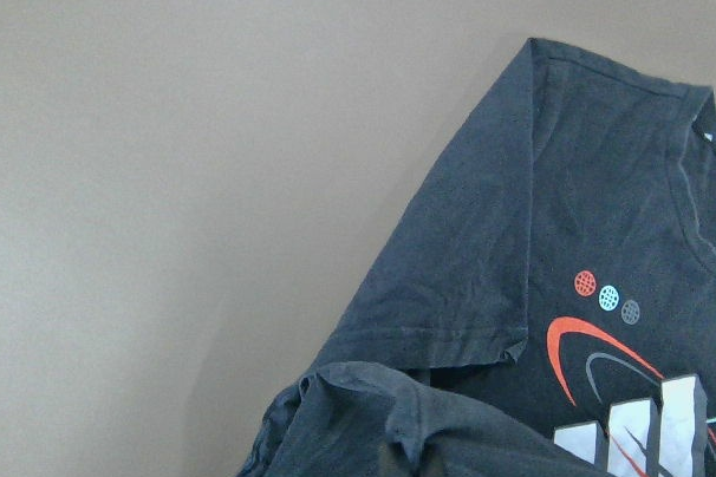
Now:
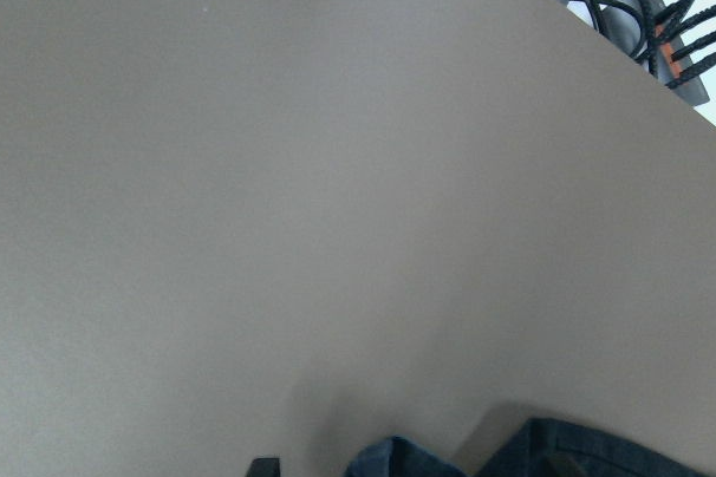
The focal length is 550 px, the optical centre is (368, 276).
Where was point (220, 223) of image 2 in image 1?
out of view
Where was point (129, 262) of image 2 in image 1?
out of view
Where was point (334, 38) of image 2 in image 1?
out of view
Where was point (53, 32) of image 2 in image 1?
out of view
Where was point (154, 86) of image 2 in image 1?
out of view
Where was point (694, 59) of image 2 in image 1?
out of view
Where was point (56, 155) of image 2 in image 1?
out of view
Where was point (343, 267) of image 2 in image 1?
out of view
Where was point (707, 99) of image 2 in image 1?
out of view
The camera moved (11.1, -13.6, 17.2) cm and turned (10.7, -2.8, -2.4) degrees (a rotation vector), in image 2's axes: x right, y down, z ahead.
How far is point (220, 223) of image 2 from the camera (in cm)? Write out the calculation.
In image 1: out of view, so can't triangulate
Estimated depth ≈ 24.0 cm
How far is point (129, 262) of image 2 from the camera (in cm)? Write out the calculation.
In image 1: out of view, so can't triangulate
Estimated depth ≈ 22.6 cm
